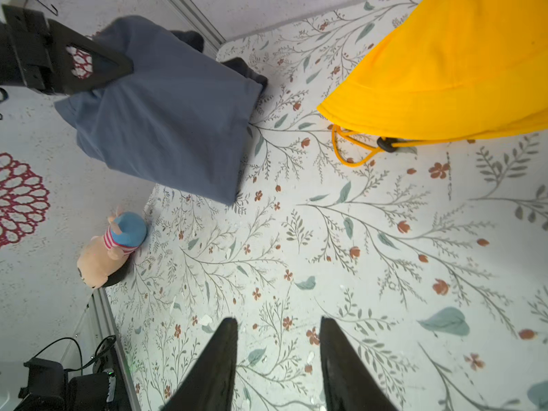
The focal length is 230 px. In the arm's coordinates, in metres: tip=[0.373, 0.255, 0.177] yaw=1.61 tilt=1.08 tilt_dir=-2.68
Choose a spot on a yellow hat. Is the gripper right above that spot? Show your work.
Yellow hat: at (468, 70)
Going straight down, the gripper lands at: (383, 327)
Offset right in the image ~ 0.126 m
Offset up in the image ~ 0.205 m
Image right, in the arm's axes = (cos(yaw), sin(yaw)) = (cos(1.61), sin(1.61)) = (-0.039, 0.999)
Image up, in the arm's axes = (-sin(yaw), cos(yaw)) = (-0.999, -0.039)
Move = offset right * image right + offset up * image up = 0.126 * (-0.039, 0.999) + 0.205 * (-0.999, -0.039) = (-0.210, 0.118) m
Target = tip + move = (0.373, 0.255) + (-0.210, 0.118) = (0.163, 0.373) m
Length of the move = sqrt((-0.210)**2 + 0.118**2) = 0.241 m
Lined up (within 0.02 m)? 0.241 >= 0.02, so no
